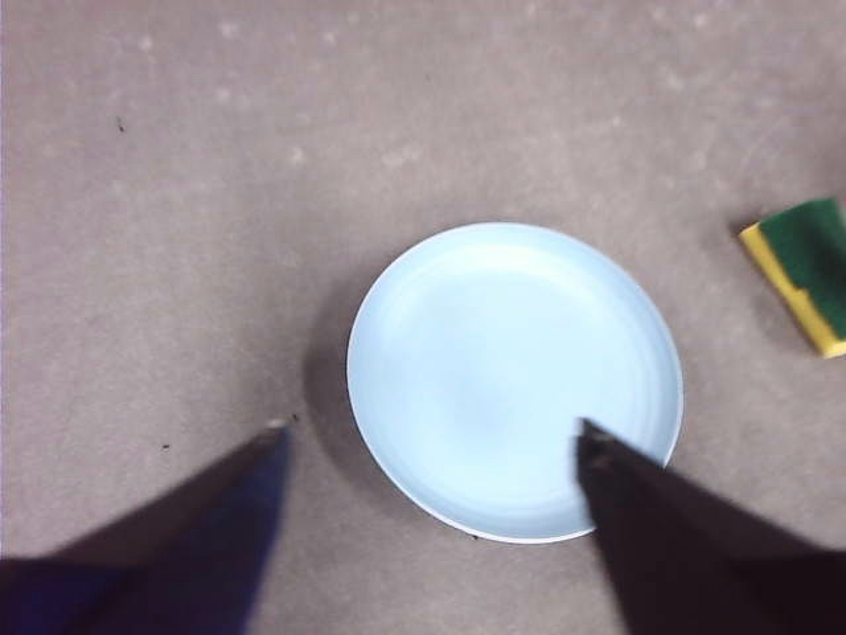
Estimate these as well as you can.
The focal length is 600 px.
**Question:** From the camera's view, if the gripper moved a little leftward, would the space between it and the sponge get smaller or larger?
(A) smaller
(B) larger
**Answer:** B

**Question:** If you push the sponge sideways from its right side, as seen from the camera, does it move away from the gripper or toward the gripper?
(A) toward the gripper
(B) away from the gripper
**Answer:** A

